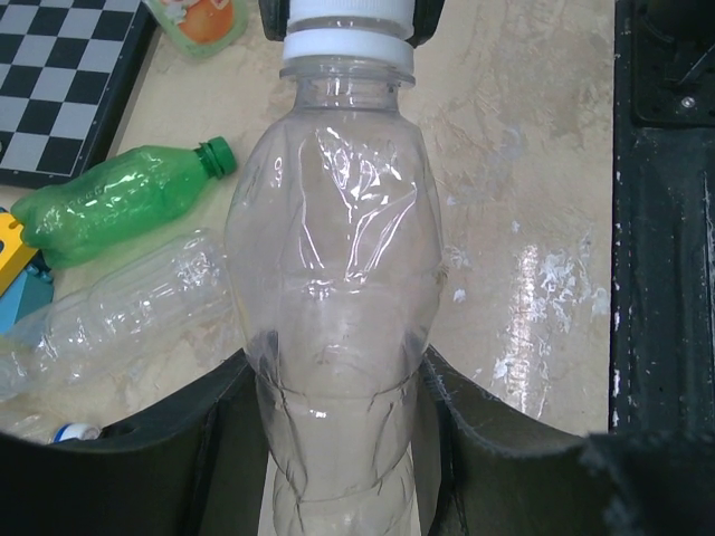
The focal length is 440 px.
[INFO] the green bottle overall length: 16.0 centimetres
[INFO] the green bottle width across: 5.8 centimetres
